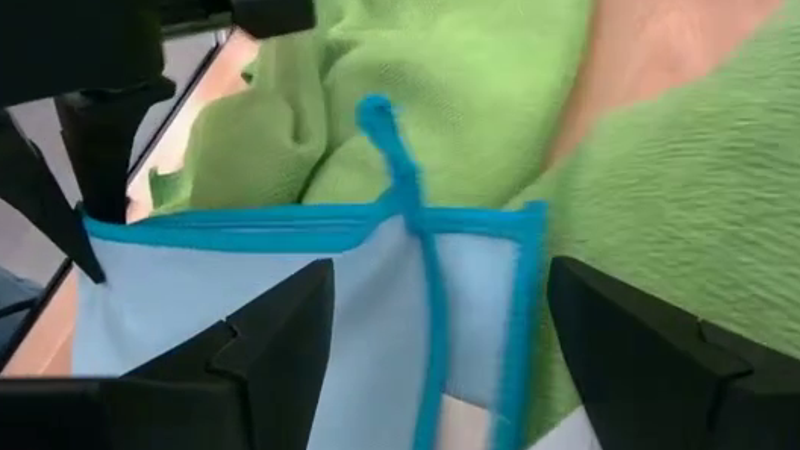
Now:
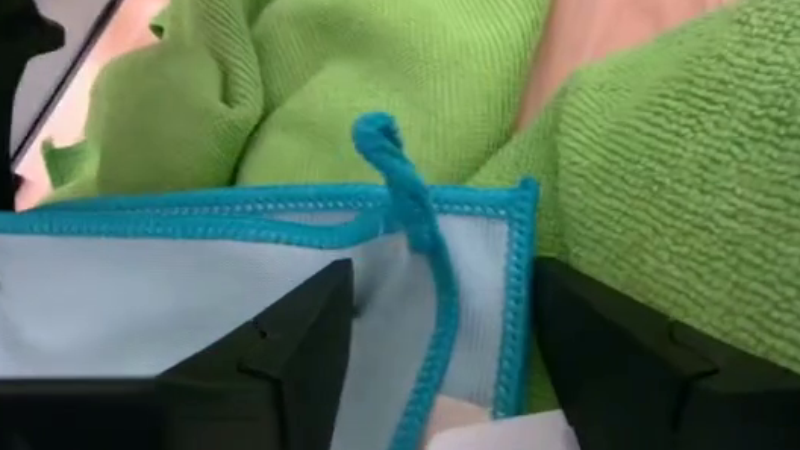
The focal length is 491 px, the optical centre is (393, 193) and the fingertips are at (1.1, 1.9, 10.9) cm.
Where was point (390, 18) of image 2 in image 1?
[440, 72]
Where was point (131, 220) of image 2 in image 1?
[208, 232]
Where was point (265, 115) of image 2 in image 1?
[329, 152]
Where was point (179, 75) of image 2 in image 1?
[259, 115]
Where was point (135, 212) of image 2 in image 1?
[212, 226]
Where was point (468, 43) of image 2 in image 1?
[507, 93]
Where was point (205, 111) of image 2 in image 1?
[277, 146]
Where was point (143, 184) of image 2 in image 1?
[225, 204]
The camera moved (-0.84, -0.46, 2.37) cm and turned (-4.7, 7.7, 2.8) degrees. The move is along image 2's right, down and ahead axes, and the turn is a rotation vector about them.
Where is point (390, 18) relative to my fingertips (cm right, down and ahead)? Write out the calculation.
Match in image 1: (440, 72)
Lens distortion: small
Corrected for the turn = (440, 72) rotated by (4.7, -7.7, -2.8) degrees = (367, 28)
Parallax in x = 367 - 390 = -23 px
Pixels from centre = 367 - 393 = -26 px
Depth = (focal length * move right - pixels from centre * move ahead) / parallax = (491 * (-0.84) - (-26) * 2.37) / (-23) = (-412.44 - (-61.62)) / (-23) = -350.82 / (-23) = 15.3 cm
Right of the camera = (x - centre x) * depth / focal length = (390 - 393) * 15.3 / 491 = -0.1 cm
Down from the camera = (y - centre y) * depth / focal length = (18 - 193) * 15.3 / 491 = -5.5 cm
From the fingertips = (right, down, depth) - fingertips = (-0.1, -5.5, 15.3) - (1.1, 1.9, 10.9) = (-1.2, -7.4, 4.4) cm
Would closing now pinch that exact spot? no
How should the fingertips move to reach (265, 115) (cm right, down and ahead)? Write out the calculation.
Match in image 1: (329, 152)
Lens distortion: small
Corrected for the turn = (329, 152) rotated by (4.7, -7.7, -2.8) degrees = (256, 114)
Parallax in x = 256 - 265 = -9 px, too small to triangulate
Depth ≈ 15.4 cm
Right of the camera = (x - centre x) * depth / focal length = (265 - 393) * 15.4 / 491 = -4.0 cm
Down from the camera = (y - centre y) * depth / focal length = (115 - 193) * 15.4 / 491 = -2.4 cm
From the fingertips = (right, down, depth) - fingertips = (-4.0, -2.4, 15.4) - (1.1, 1.9, 10.9) = (-5.1, -4.3, 4.5) cm
Would closing now pinch that exact spot? no
